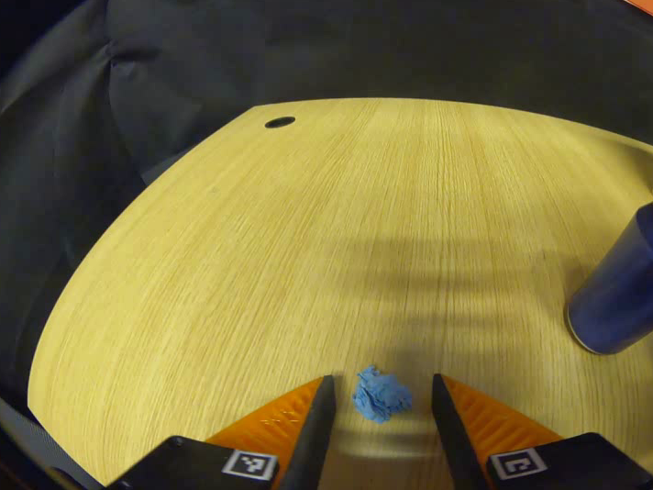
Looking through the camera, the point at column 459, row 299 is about 0.175 m away.
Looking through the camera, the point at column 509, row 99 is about 0.385 m away.
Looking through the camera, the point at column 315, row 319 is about 0.185 m away.
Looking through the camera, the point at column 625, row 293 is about 0.090 m away.
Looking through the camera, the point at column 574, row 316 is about 0.133 m away.
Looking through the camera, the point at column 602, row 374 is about 0.107 m away.
